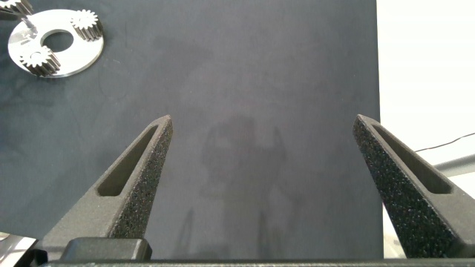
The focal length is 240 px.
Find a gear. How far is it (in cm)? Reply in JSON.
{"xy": [84, 21], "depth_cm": 38.9}
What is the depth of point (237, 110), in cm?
40.2
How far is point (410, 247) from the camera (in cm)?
8.3
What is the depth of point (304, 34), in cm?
48.7
